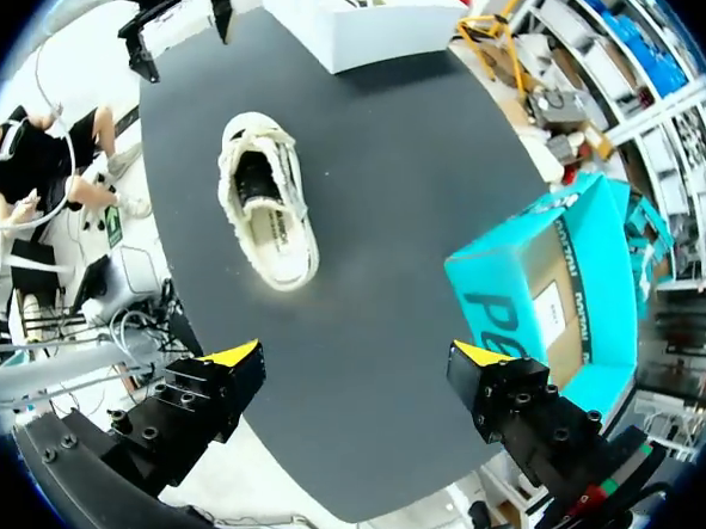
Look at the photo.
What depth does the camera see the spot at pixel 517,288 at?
The camera is 20.6 centimetres from the spot at pixel 517,288.
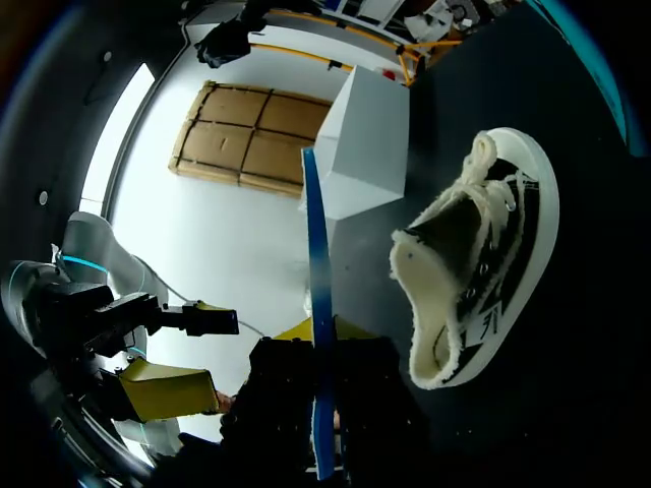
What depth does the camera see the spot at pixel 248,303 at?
The camera is 144.9 centimetres from the spot at pixel 248,303.
